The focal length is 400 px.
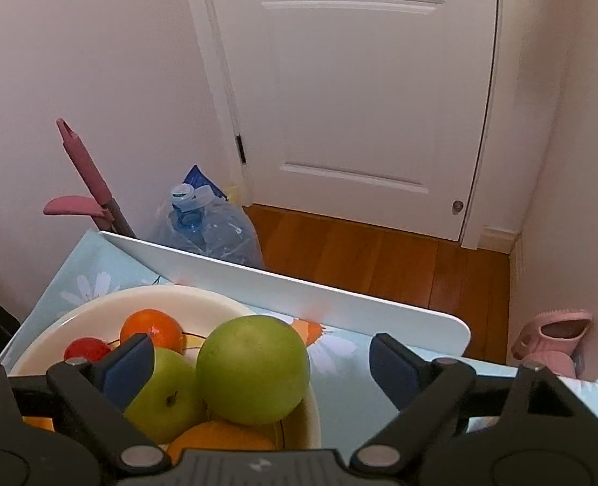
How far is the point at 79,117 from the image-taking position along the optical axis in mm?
746

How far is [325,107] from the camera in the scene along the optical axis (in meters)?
1.131

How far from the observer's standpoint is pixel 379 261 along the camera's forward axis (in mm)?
1301

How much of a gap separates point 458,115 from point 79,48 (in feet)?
3.108

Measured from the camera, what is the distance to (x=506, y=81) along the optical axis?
2.856 ft

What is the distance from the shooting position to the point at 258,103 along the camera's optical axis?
1.197 meters

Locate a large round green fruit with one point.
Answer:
[253,370]

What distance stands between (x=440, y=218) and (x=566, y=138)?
0.544m

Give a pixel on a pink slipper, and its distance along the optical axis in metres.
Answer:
(553, 333), 0.548 metres

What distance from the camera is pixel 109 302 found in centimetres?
24.7

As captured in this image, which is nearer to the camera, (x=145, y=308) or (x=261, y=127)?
(x=145, y=308)

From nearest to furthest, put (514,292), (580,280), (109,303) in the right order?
(109,303) → (580,280) → (514,292)

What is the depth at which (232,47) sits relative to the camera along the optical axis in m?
1.076

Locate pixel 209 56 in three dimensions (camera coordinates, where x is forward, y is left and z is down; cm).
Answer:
(110.7, 26.1, -56.5)

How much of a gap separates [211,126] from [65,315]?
1.114m

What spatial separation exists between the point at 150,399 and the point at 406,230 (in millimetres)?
1275

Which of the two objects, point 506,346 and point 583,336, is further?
point 506,346

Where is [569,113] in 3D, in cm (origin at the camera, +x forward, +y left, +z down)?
(76.5, -65.4, -30.4)

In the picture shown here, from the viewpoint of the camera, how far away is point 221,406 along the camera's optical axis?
0.553ft

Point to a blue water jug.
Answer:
(206,227)

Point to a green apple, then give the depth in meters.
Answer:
(164, 400), 0.180 meters
